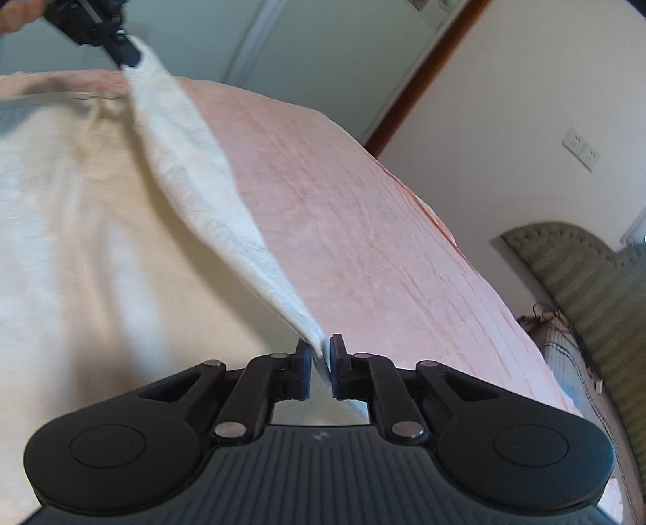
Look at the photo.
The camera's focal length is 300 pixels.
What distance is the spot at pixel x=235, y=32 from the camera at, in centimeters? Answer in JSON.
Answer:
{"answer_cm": 63.7}
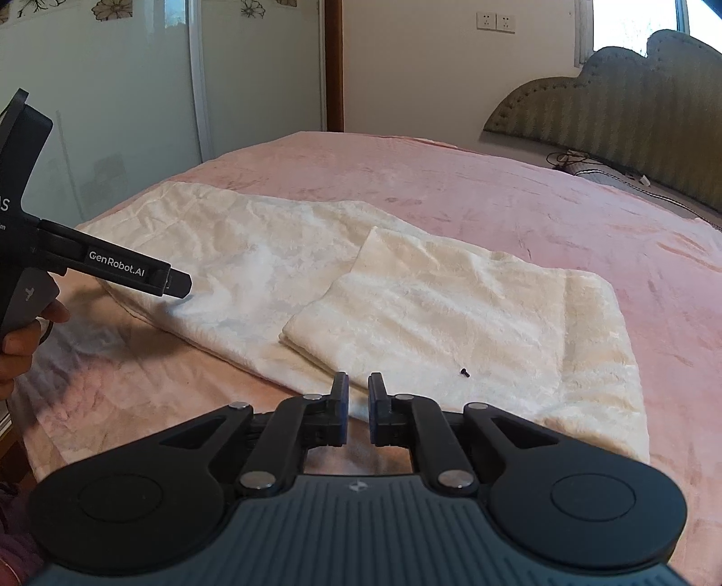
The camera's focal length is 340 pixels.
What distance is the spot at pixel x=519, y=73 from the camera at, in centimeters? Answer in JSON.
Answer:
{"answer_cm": 108.6}
